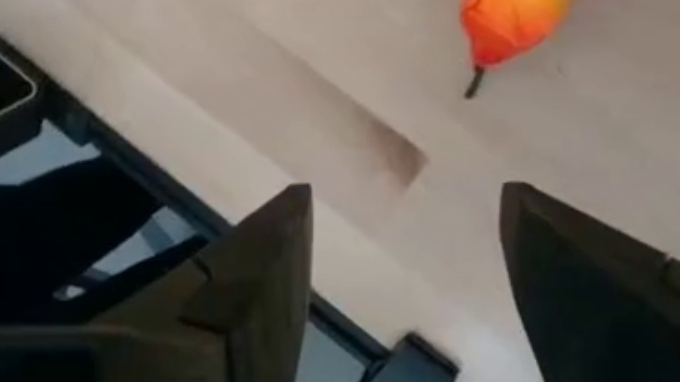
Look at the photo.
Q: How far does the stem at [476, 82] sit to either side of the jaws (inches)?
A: 1.1 to the right
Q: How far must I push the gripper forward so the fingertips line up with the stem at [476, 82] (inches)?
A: 2.8
